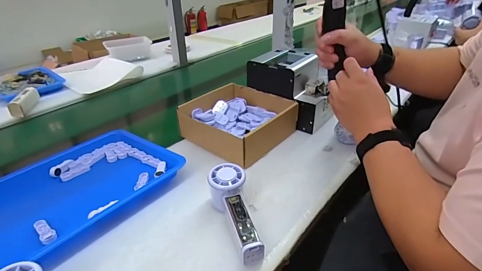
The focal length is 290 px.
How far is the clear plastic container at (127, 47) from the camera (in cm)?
114.4
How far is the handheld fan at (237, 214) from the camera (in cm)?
42.7
